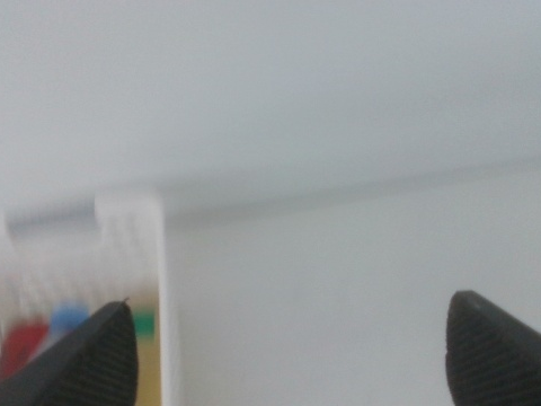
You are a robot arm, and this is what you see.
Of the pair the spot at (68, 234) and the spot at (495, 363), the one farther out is the spot at (68, 234).
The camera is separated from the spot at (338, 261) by 55.2 cm.
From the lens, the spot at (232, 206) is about 60.0 cm away.
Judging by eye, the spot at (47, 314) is 50.1 cm from the camera.
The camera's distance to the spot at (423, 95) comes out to 52.3 cm.
